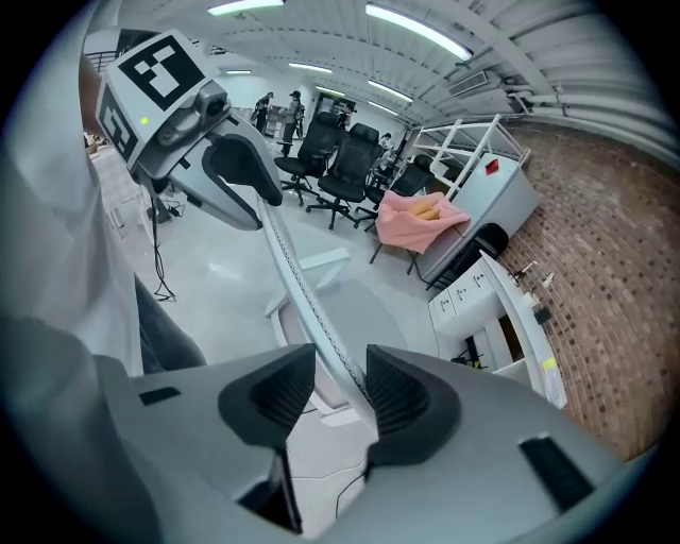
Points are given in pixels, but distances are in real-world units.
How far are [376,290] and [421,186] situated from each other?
145.6 centimetres

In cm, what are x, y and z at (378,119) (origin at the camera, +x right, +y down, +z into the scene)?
(116.6, -442.8, 372.5)

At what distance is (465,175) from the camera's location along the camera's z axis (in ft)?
4.549

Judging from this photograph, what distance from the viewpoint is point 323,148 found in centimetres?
172.4

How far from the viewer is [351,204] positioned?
242.4 cm

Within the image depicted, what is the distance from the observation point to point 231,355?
2.331 feet

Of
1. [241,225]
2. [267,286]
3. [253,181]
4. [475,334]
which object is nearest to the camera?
[241,225]

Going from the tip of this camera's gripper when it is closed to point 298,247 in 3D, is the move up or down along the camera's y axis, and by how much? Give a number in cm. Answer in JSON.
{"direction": "up", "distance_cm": 24.2}

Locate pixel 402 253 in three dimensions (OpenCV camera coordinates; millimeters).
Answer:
(799, -187, 1981)

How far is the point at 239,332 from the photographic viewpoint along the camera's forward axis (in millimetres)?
807

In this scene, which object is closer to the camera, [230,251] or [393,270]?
[230,251]

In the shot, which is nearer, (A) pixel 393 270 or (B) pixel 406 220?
(B) pixel 406 220

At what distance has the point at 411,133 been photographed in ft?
11.404

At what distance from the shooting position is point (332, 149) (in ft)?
5.608

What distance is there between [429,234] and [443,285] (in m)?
0.666

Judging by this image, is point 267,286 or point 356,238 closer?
point 267,286

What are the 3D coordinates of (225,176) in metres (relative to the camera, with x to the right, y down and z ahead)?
(-0.146, -0.117, 0.165)

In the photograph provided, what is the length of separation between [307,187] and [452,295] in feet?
6.979

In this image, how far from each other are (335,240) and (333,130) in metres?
1.401

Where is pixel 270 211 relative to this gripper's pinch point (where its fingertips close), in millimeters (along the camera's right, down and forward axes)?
(-70, -115, 59)

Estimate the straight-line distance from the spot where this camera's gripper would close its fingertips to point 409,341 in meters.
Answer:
1.297

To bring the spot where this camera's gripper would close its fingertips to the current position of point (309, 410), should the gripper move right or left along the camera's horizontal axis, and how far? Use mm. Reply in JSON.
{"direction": "left", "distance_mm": 144}

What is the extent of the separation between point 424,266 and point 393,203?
0.783m

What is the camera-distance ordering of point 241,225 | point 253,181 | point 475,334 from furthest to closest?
point 475,334, point 253,181, point 241,225

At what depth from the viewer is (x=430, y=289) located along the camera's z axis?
1690 mm

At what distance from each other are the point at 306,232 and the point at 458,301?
5.041 feet

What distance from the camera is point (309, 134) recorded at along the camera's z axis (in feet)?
5.541
